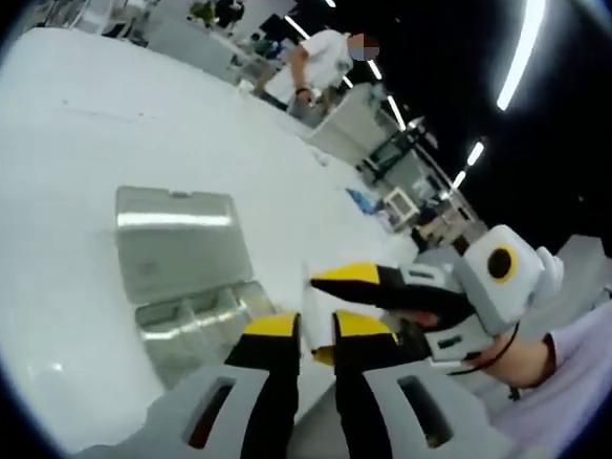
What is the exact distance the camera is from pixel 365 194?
1293mm

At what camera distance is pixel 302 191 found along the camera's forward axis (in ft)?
2.228

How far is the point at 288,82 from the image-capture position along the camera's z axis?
1311 mm

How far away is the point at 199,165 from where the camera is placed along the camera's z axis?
0.401 metres

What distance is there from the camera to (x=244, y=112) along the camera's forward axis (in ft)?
2.567

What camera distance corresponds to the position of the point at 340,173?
4.008ft

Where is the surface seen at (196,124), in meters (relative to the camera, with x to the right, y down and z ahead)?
(-0.285, -0.266, 0.478)

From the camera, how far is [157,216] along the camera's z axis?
0.662 ft

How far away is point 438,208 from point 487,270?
556.3cm

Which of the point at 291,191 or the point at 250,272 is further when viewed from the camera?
the point at 291,191

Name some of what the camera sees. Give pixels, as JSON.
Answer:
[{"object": "divider", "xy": [308, 301]}, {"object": "box", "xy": [194, 324]}]

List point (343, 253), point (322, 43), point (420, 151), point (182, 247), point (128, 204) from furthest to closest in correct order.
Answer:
point (420, 151)
point (322, 43)
point (343, 253)
point (182, 247)
point (128, 204)

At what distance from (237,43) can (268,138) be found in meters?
3.270

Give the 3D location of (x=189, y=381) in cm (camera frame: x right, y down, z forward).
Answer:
(-3.7, 4.9, 5.1)

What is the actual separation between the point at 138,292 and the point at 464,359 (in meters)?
0.274

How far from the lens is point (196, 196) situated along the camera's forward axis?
25.1 centimetres

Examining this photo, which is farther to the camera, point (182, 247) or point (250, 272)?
point (250, 272)

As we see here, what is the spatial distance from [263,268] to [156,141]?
1.053ft
